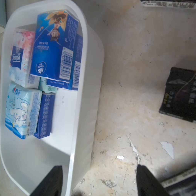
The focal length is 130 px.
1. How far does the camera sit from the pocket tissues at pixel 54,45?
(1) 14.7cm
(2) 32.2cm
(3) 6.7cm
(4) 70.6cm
1
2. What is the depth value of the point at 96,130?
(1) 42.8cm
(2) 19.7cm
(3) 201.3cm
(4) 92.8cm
2
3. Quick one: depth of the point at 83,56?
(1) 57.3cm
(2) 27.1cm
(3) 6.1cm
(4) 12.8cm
4
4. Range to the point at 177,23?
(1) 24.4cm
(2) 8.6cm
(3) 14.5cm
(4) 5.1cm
3
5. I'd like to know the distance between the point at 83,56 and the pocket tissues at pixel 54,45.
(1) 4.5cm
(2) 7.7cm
1
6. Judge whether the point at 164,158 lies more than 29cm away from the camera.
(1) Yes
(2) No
2
